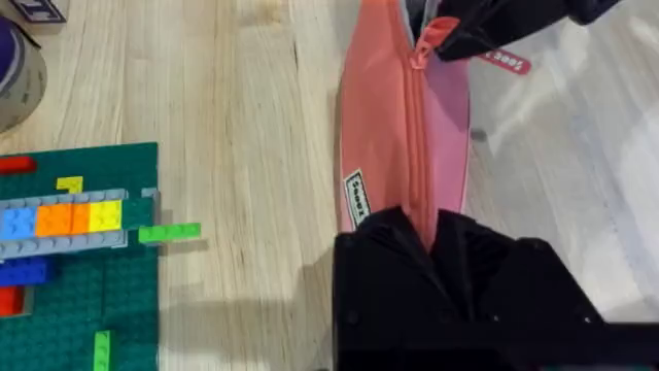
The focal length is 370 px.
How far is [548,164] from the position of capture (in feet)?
1.000

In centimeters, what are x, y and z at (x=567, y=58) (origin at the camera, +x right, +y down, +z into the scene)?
(22.2, -12.1, 34.5)

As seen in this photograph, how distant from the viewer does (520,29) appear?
16.8cm

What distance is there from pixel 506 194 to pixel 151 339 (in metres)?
0.270

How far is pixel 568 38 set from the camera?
1.159ft

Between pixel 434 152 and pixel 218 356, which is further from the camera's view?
pixel 218 356

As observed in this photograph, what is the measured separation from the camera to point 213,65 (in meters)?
0.307

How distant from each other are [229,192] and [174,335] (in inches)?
3.93

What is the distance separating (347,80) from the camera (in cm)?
23.6

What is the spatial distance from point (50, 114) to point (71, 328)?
15.7cm

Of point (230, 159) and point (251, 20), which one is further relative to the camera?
point (251, 20)

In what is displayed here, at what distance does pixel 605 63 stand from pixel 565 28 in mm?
49

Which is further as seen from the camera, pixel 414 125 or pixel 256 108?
pixel 256 108

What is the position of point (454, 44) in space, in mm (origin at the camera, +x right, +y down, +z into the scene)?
(63, -71, 185)

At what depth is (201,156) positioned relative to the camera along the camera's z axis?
0.279 m

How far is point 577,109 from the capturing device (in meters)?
0.326

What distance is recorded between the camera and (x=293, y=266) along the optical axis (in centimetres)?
25.8
